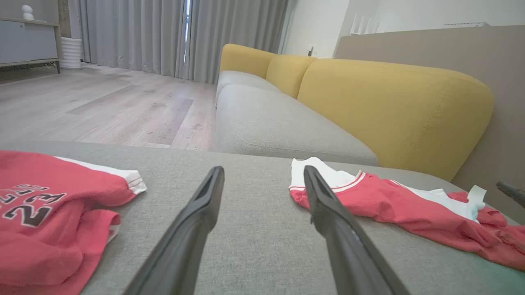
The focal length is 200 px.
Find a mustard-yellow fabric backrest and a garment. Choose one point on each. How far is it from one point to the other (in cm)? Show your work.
Mustard-yellow fabric backrest: pixel (412, 109), depth: about 68.4 cm
Garment: pixel (57, 232), depth: about 14.6 cm
Difference across the image: about 71.5 cm
Depth difference = 68.4 - 14.6 = 53.8 cm
Straight-line distance = sqrt(difference across the image^2 + depth difference^2) = sqrt(71.5^2 + 53.8^2) = 89.5 cm
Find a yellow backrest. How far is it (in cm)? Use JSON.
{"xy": [288, 66], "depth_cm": 188.6}
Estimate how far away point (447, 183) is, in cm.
54.7
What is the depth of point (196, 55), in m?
3.193
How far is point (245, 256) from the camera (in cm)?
19.6
